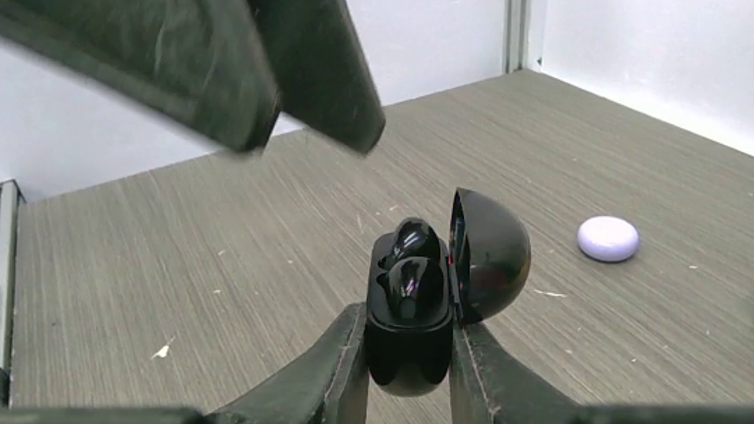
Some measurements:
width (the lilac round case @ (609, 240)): 5 cm
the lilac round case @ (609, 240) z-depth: 44 cm
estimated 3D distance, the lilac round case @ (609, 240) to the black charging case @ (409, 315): 36 cm
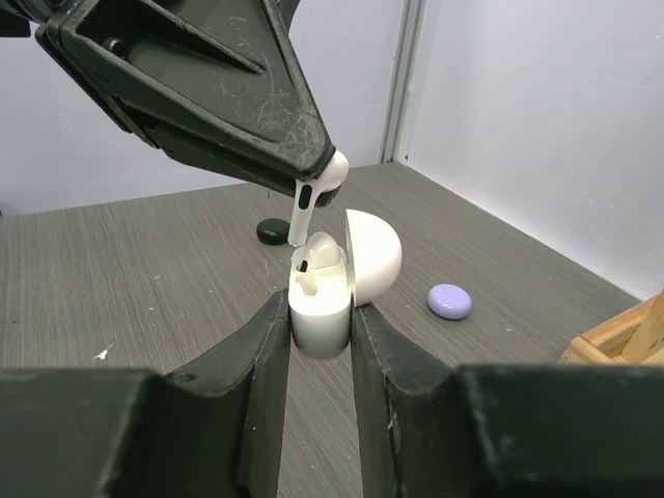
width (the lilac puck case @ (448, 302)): 5 cm
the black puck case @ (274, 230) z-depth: 55 cm
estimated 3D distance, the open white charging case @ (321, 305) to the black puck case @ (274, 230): 43 cm
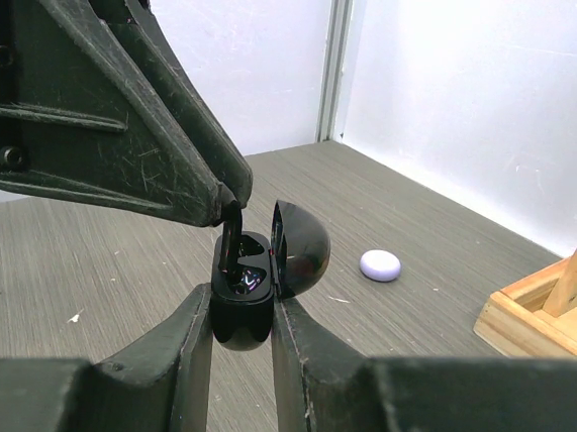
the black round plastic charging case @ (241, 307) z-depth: 12 cm
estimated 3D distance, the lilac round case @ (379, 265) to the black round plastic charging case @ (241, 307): 39 cm
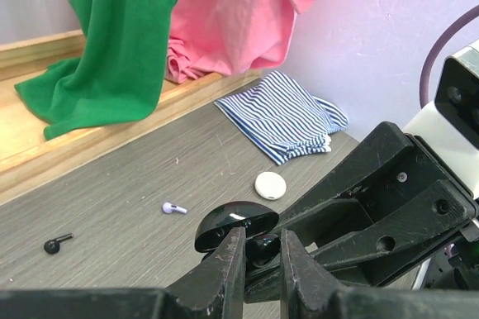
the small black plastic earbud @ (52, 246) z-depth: 36 cm
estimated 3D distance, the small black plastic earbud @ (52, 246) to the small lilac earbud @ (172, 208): 14 cm
